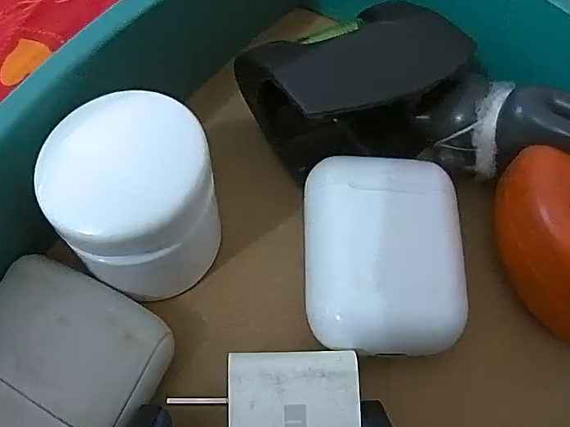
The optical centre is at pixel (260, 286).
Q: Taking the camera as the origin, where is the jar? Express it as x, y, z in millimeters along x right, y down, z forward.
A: (-28, -19, 102)
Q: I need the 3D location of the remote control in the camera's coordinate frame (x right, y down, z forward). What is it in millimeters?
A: (-54, 24, 115)
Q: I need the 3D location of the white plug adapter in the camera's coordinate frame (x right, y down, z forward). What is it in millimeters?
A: (7, 30, 107)
